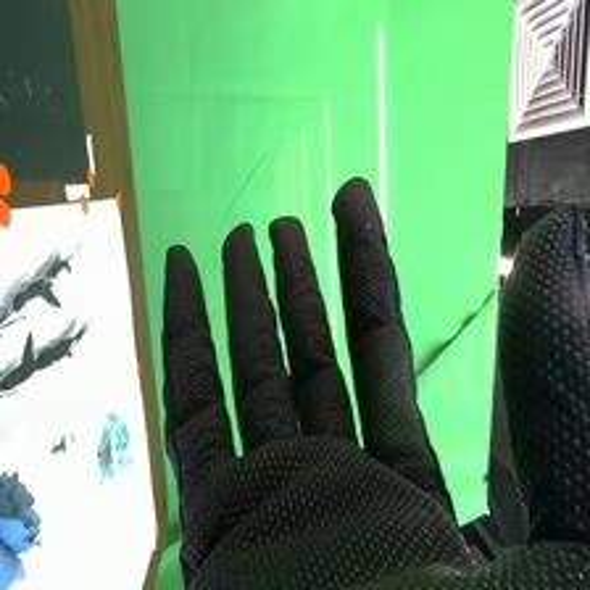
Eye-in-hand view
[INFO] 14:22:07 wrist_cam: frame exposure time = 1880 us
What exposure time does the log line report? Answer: 1880 us
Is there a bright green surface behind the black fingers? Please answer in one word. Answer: Yes
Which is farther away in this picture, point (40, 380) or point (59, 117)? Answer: point (59, 117)
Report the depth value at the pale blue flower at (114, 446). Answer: 42.3 cm
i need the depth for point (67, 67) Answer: 36.7 cm
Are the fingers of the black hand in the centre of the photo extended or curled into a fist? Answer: The fingers are extended.
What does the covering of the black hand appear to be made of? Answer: It appears to be made of a textured fabric with a pattern of small dots.
